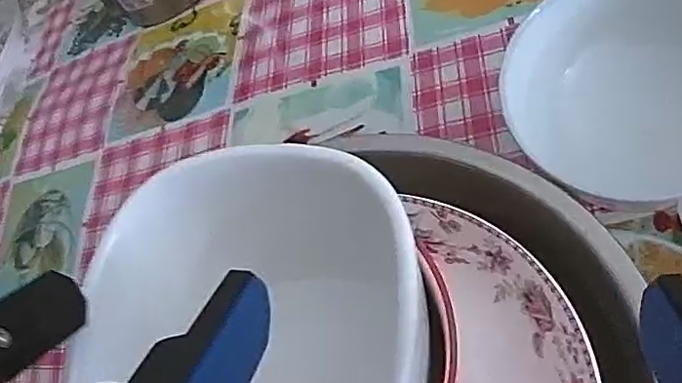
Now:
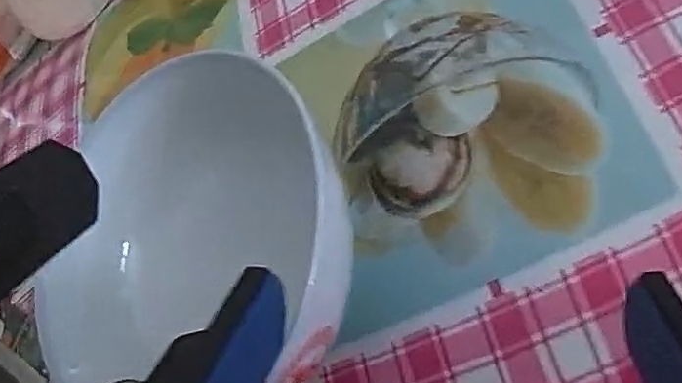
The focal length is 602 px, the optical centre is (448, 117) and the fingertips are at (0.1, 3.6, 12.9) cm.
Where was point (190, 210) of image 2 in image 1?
[636, 72]
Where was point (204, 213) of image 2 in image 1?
[649, 77]
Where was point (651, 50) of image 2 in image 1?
out of view
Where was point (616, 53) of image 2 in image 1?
out of view
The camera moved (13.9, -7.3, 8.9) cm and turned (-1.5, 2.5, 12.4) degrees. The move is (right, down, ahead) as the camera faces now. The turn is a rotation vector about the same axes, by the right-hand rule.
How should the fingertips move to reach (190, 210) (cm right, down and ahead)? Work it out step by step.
Same point in image 1: (636, 72)
Lens distortion: large, but it has little effect on this depth
With the camera's turn undone = (636, 72) rotated by (1.5, -2.5, -12.4) degrees = (593, 21)
Parallax in x = 593 − 190 = 403 px
Pixels from centre = 593 − 448 = 145 px
Depth = (focal length × move right − pixels from centre × move ahead) / parallax = (602 × 13.9 − 145 × 8.9) / 403 = (8367.8 − 1290.5) / 403 = 7077.3 / 403 = 17.6 cm
Right of the camera ≈ -8.2 cm
Down from the camera ≈ 3.0 cm
Offset = (right, down, depth) − fingertips = (-8.2, 3.0, 17.6) − (0.1, 3.6, 12.9) = (-8.3, -0.6, 4.7) cm
If I closed now, would that point be between the fingertips? no
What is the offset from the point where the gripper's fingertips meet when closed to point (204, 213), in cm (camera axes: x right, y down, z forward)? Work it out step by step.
Same point in image 1: (649, 77)
Lens distortion: large, but it has little effect on this depth
With the camera's turn undone = (649, 77) rotated by (1.5, -2.5, -12.4) degrees = (606, 23)
Parallax in x = 606 − 204 = 402 px
Pixels from centre = 606 − 448 = 158 px
Depth = (focal length × move right − pixels from centre × move ahead) / parallax = (602 × 13.9 − 158 × 8.9) / 402 = (8367.8 − 1406.2) / 402 = 6961.6 / 402 = 17.3 cm
Right of the camera ≈ -7.5 cm
Down from the camera ≈ 3.0 cm
Offset = (right, down, depth) − fingertips = (-7.5, 3.0, 17.3) − (0.1, 3.6, 12.9) = (-7.6, -0.6, 4.4) cm
If I closed now, would that point be between the fingertips? no
